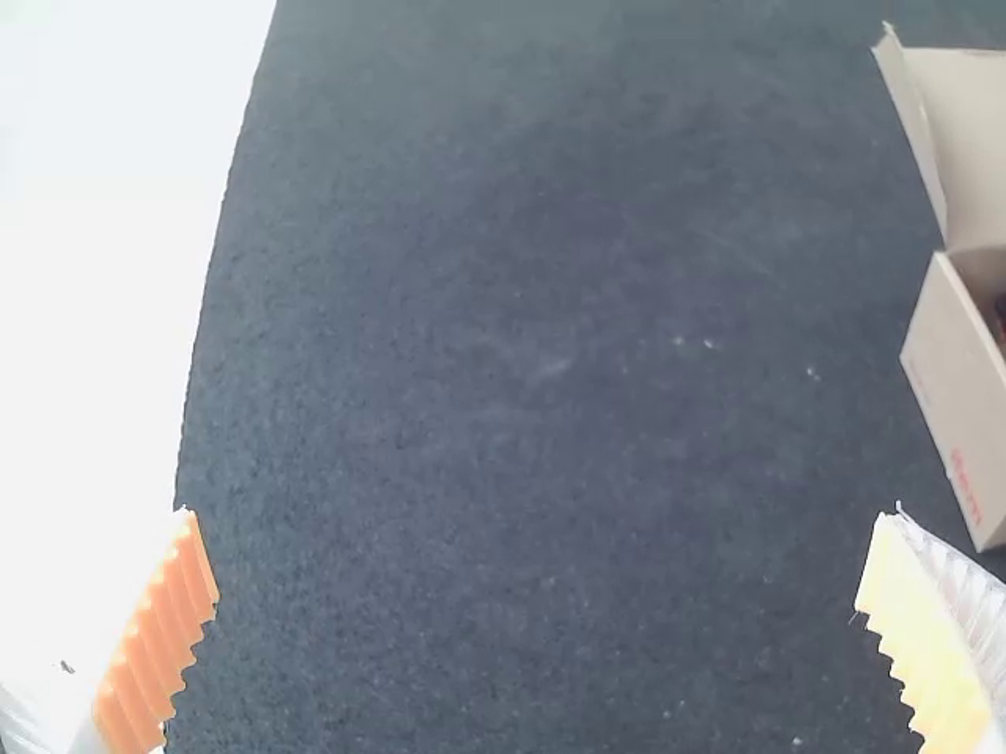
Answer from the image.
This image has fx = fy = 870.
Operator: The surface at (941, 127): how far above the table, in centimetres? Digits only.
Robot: 11.5
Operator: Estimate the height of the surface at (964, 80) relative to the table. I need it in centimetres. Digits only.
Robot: 12.7
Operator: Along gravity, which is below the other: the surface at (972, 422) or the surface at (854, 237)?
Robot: surface at (854, 237)
